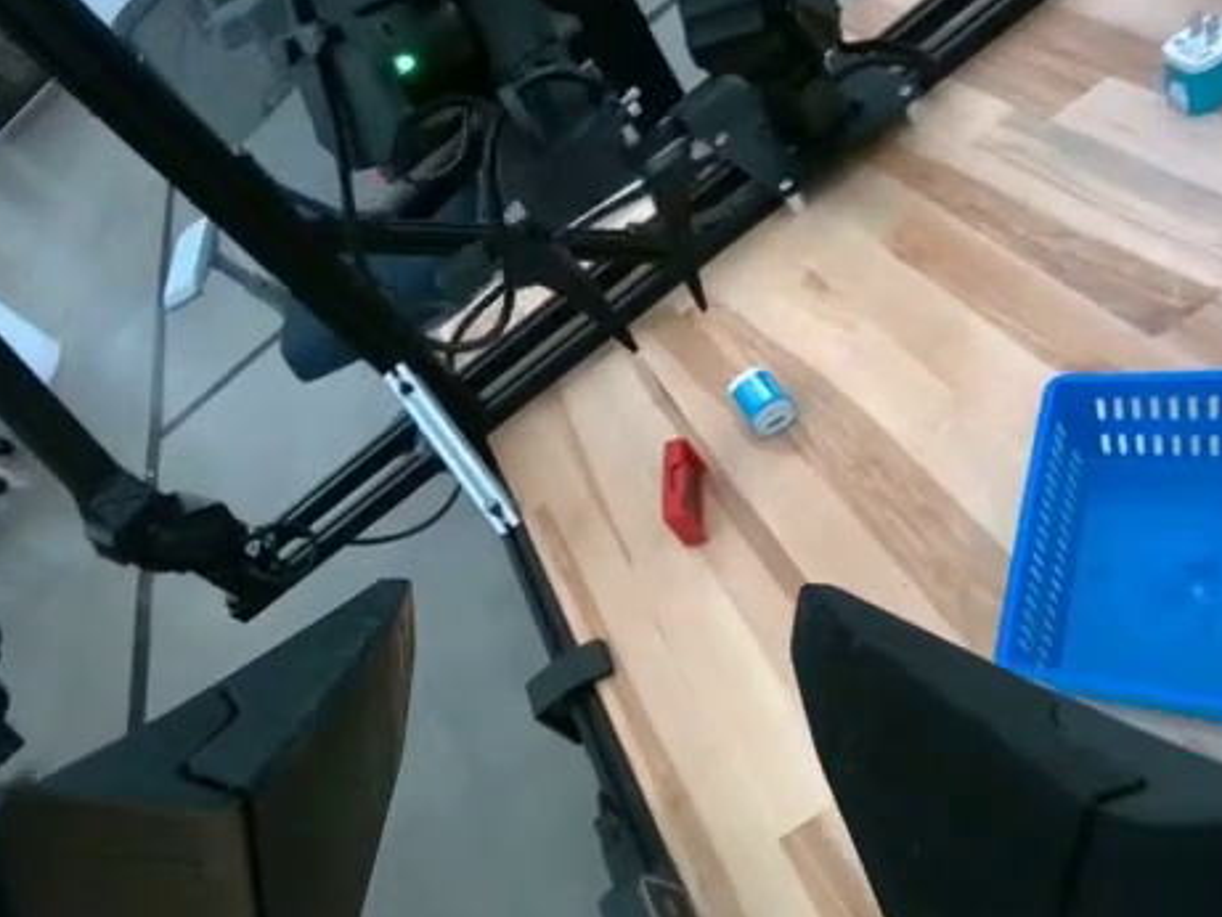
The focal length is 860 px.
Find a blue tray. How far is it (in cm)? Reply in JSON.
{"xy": [1188, 608], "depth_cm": 37.9}
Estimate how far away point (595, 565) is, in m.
0.591
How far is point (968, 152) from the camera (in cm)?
59.9
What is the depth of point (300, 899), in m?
0.069
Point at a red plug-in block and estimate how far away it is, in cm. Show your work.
Pixel: (679, 470)
Opposite edges: (685, 441), (685, 541)
Apparent size = 541 - 441 = 100 px
Real size ≈ 6.6 cm
Depth = focal length · real size / apparent size = 860 · 6.6 / 100 = 56.8 cm
